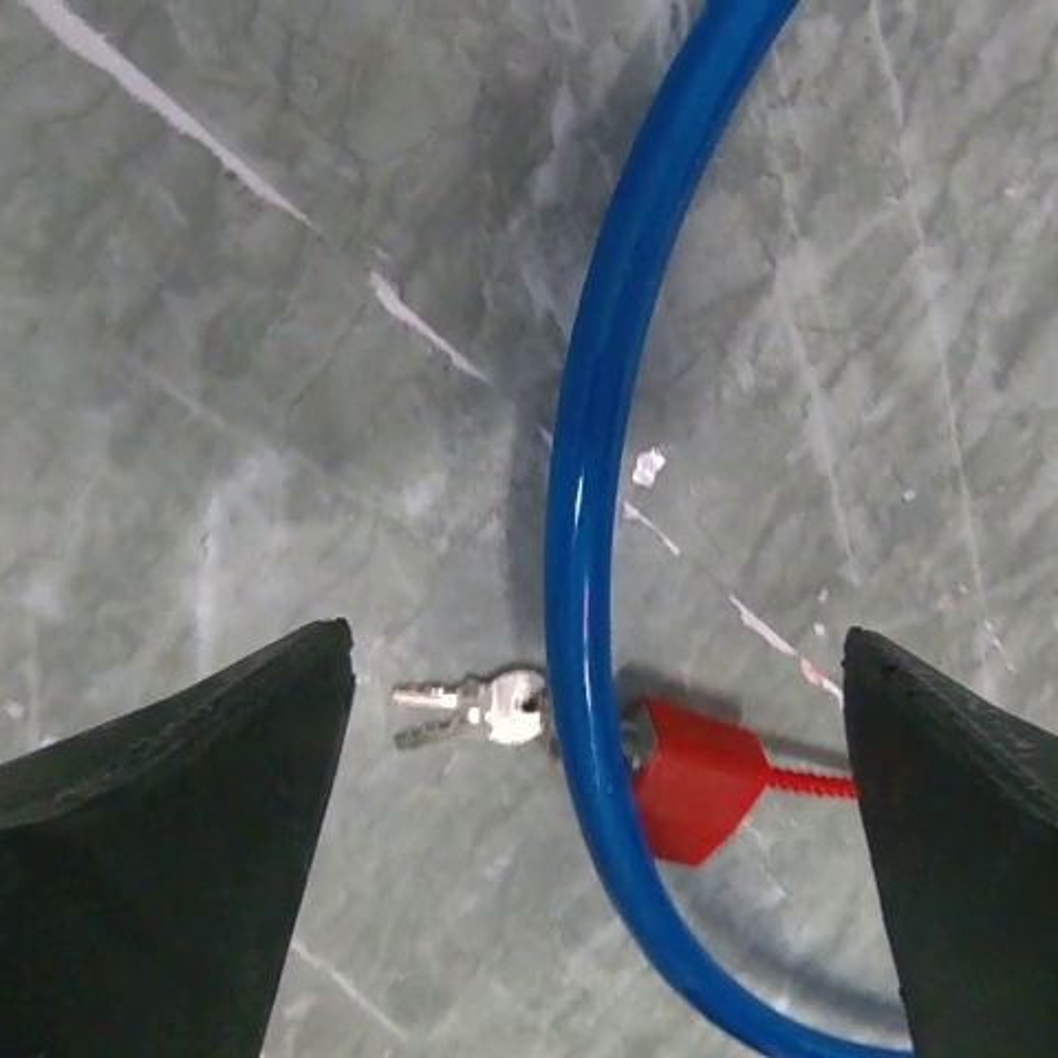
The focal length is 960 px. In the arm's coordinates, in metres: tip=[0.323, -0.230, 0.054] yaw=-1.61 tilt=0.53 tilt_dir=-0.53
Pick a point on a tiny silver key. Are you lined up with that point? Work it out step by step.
Tiny silver key: pixel (488, 706)
Going straight down, the gripper lands at: (561, 572)
Gap right in the image ≈ -0.012 m
Gap up in the image ≈ -0.040 m
Image right, in the arm's axes = (cos(yaw), sin(yaw)) = (cos(-1.61), sin(-1.61)) = (-0.039, -0.999)
Image up, in the arm's axes = (-sin(yaw), cos(yaw)) = (0.999, -0.039)
Move = gap right × image right + gap up × image up = -0.012 × (-0.039, -0.999) + (-0.040) × (0.999, -0.039) = (-0.039, 0.014) m
New position = tip + move = (0.323, -0.230) + (-0.039, 0.014) = (0.284, -0.216) m
Distance to move = √((-0.039)² + 0.014²) = 0.041 m
Lined up (within 0.02 m)? 0.041 ≥ 0.02, so no
